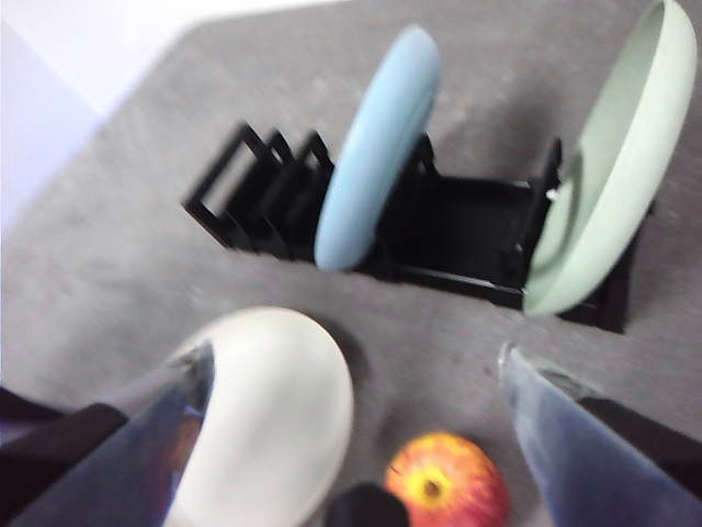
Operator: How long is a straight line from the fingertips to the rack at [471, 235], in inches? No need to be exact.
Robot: about 13 inches
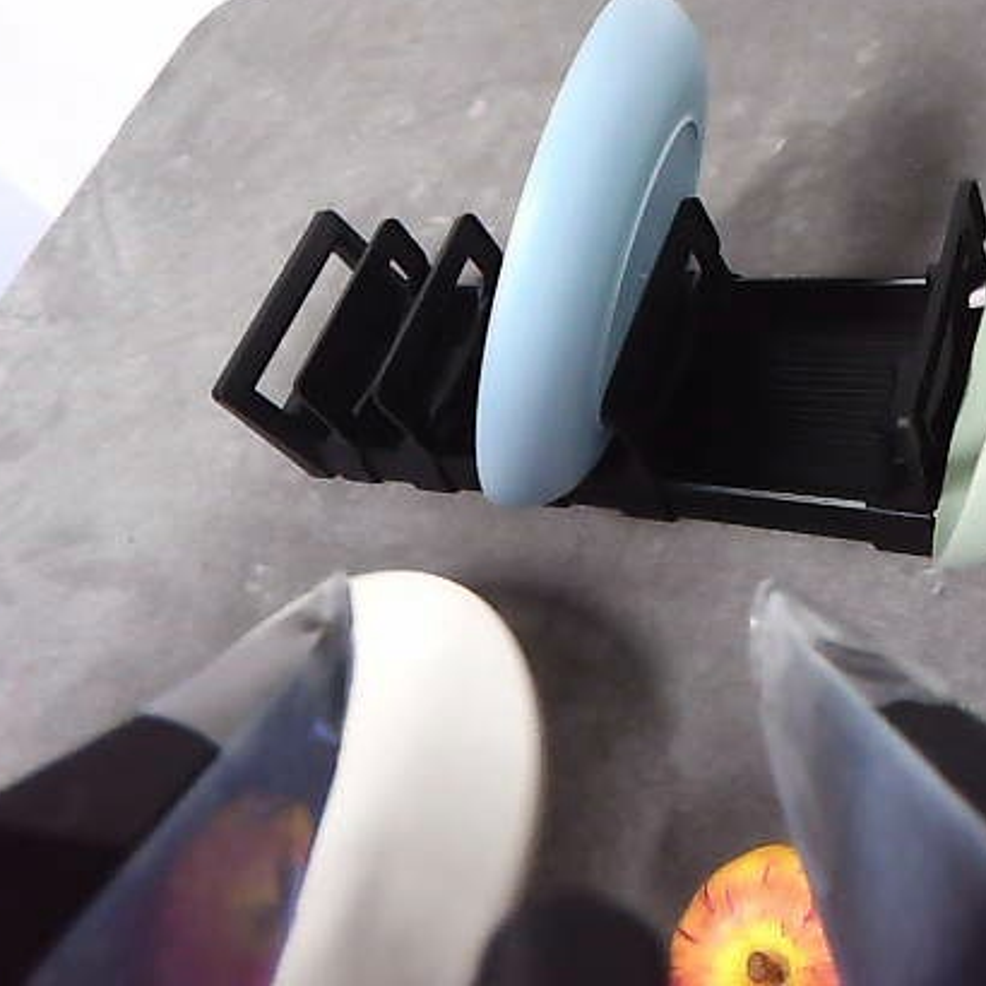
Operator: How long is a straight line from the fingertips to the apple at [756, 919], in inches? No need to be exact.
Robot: about 8 inches
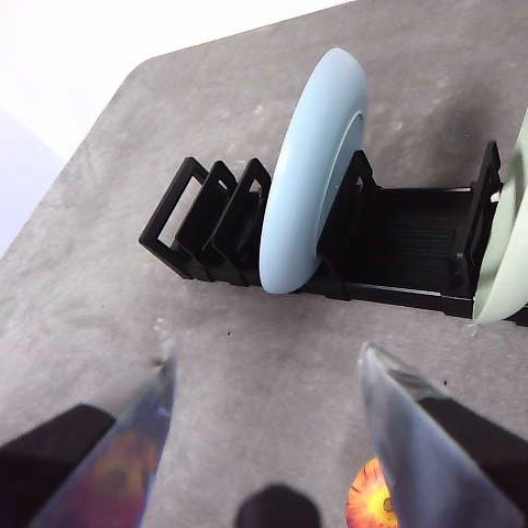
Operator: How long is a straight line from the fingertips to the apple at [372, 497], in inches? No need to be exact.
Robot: about 8 inches
